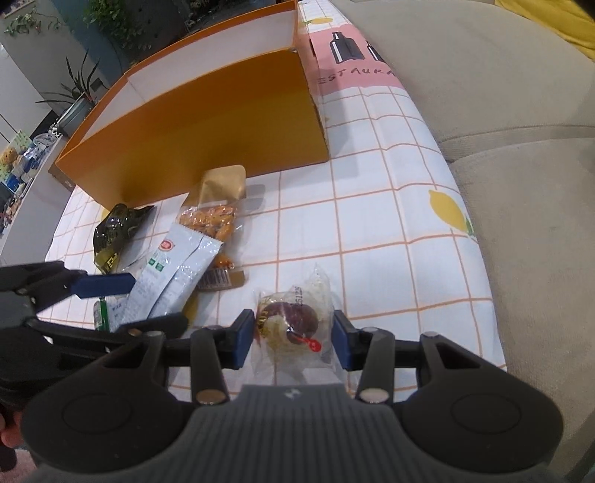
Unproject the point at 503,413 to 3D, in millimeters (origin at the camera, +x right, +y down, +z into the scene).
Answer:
(47, 36, 41)

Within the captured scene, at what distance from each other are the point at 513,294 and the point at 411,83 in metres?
0.284

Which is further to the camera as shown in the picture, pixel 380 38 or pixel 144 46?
pixel 144 46

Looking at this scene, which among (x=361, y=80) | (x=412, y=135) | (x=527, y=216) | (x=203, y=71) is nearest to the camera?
(x=527, y=216)

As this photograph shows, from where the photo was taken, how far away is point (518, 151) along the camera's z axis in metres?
0.208

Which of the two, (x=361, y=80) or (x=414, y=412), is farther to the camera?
(x=361, y=80)

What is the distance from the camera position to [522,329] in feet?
0.476

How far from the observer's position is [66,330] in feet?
0.326

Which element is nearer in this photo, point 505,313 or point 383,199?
point 505,313

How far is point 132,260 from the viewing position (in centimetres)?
25.5

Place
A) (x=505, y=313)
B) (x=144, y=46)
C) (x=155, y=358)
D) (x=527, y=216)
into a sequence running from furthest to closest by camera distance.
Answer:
(x=144, y=46), (x=527, y=216), (x=505, y=313), (x=155, y=358)

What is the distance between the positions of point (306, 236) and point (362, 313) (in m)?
0.074

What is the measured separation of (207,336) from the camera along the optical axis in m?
0.091

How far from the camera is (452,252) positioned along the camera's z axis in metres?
0.176

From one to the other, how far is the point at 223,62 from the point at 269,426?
427 millimetres

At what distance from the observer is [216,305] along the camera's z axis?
20.9cm

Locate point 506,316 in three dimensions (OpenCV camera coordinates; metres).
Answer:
(0.153, 0.047, 0.155)

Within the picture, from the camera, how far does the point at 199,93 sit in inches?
7.06

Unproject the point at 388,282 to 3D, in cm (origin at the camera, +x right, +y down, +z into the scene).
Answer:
(6.4, 2.1, 18.2)

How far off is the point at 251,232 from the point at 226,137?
8.6 centimetres

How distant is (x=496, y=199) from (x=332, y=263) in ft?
0.530

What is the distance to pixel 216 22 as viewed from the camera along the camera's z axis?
2.527 m

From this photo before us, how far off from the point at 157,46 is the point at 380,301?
3334mm
